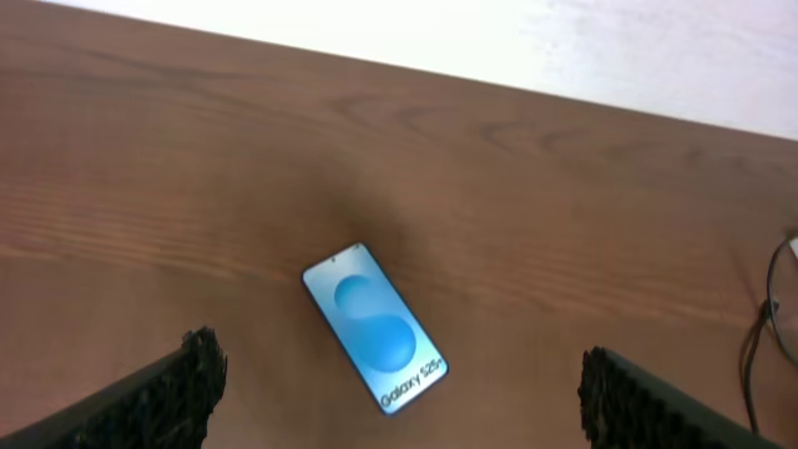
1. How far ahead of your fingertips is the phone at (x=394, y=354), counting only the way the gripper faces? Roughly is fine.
8 in.
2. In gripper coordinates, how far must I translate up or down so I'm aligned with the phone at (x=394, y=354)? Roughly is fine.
Down by 8 in.
